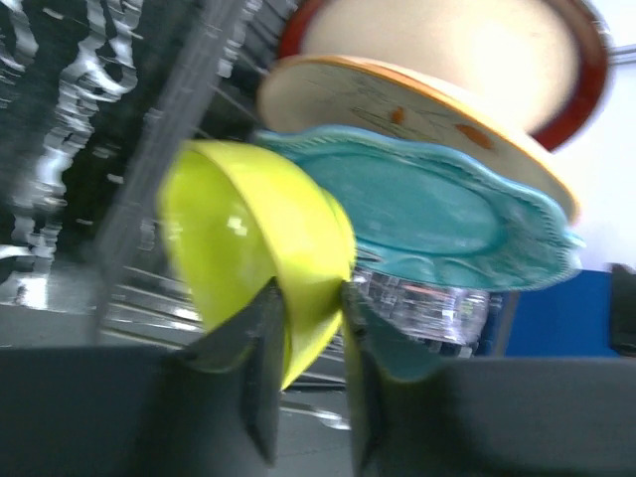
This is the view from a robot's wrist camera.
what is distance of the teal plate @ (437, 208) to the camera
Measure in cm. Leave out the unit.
21.9
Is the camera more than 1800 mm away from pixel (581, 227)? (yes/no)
No
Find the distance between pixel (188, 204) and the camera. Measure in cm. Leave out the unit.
18.1
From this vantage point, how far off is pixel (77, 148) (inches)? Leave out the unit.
8.2
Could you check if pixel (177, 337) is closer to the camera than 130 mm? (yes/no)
No
